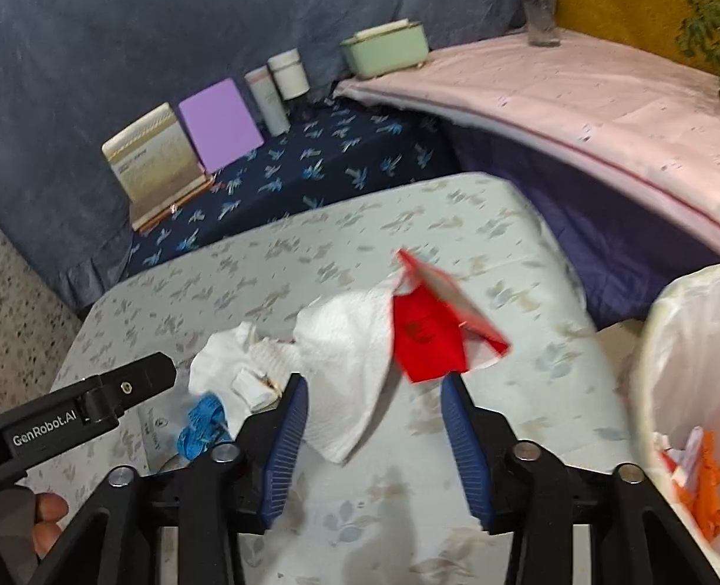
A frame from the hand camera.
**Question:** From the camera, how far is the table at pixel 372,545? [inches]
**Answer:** 6.8

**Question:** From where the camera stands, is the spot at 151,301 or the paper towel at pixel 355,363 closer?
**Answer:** paper towel at pixel 355,363

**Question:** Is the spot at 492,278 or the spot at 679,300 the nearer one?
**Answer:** spot at 679,300

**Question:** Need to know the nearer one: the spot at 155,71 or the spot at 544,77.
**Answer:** spot at 544,77

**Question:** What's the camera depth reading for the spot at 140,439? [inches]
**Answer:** 10.9

